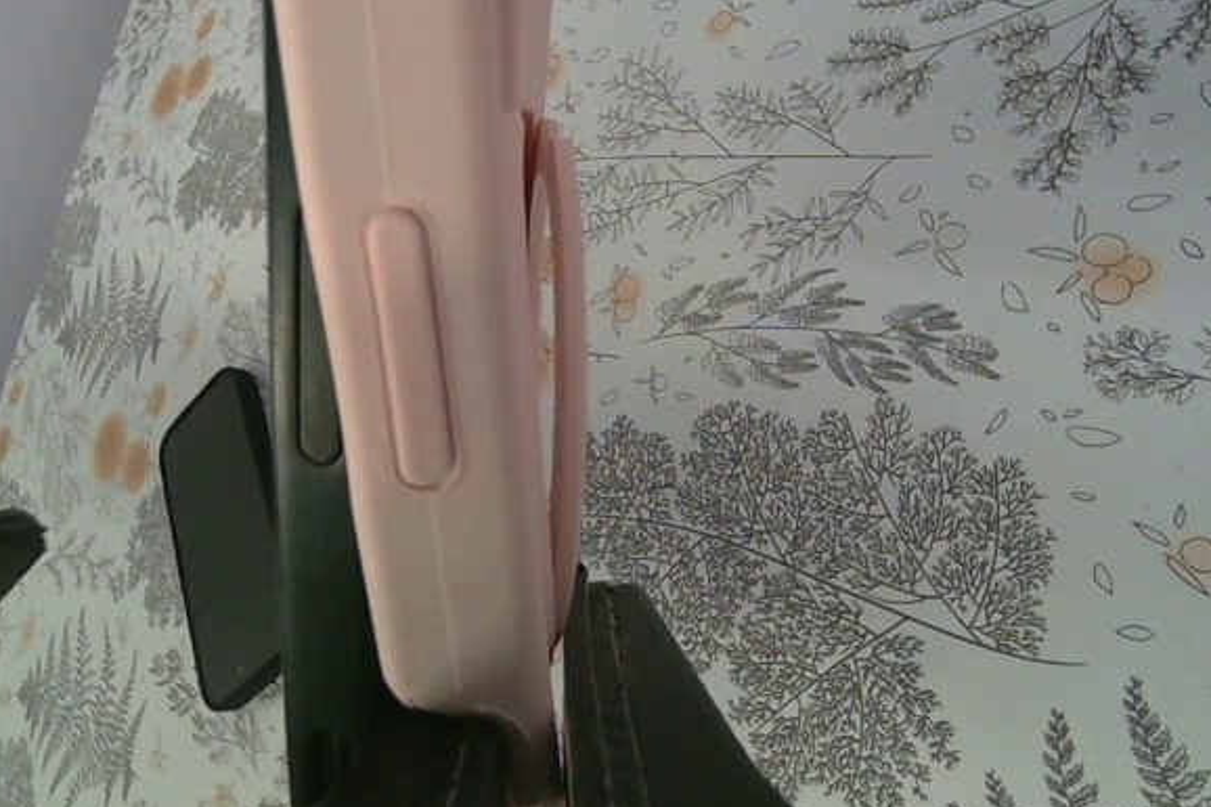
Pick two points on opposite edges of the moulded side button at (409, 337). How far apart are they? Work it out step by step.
Physical size ≈ 1.8 cm
Endpoints: (392, 206), (430, 489)
Apparent size = √((430 − 392)² + (489 − 206)²) = 286 px
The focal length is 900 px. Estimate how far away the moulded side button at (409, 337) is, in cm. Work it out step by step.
Distance = focal length × physical size ÷ apparent size = 900 × 1.8 ÷ 286 = 5.7 cm
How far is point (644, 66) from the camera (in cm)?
32.9
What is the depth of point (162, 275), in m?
0.55
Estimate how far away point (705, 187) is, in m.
0.30
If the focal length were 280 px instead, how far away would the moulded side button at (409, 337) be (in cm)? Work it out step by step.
Distance = focal length × physical size ÷ apparent size = 280 × 1.8 ÷ 286 = 1.8 cm
